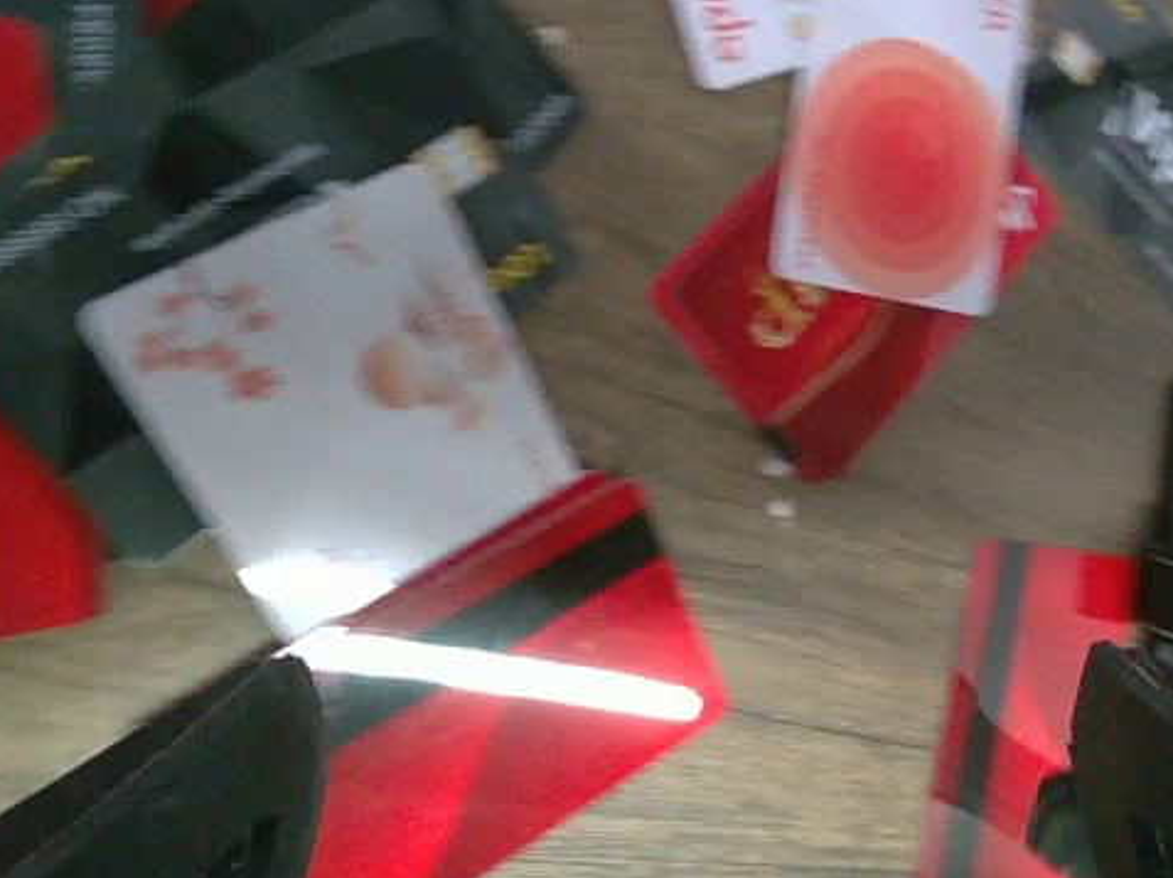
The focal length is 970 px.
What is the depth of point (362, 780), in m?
0.160
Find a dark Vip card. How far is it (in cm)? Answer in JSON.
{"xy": [1134, 129], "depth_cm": 23.1}
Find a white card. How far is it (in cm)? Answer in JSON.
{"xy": [325, 375], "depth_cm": 15.2}
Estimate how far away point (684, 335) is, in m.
0.184
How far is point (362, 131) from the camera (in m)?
0.153
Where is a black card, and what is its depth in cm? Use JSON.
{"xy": [79, 6], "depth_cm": 13.3}
